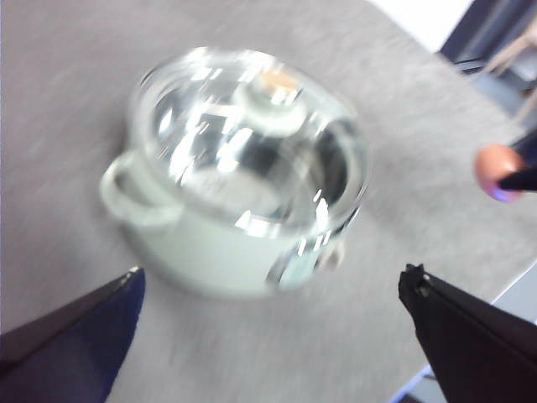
Would you say the pot at 227,227 is left or right of the gripper?
Answer: Left.
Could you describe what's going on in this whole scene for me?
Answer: A pale greenish cooking pot with a clear lid sits on a grey surface, with bright reflections on the lid. Two dark gripper fingers reach in from the lower corners. A blurry pinkish-orange rounded thing next to something black shows at the right edge.
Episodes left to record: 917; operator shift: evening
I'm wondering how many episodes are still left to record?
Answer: There are 917 episodes left to record.
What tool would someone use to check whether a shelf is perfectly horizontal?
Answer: A spirit level
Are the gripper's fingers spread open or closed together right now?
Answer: The gripper is open.
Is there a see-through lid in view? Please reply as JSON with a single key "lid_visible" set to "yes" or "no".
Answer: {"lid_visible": "yes"}
After going 0.073 m forward, am I still short of the pot at 227,227? Answer yes or no.
Answer: Yes.
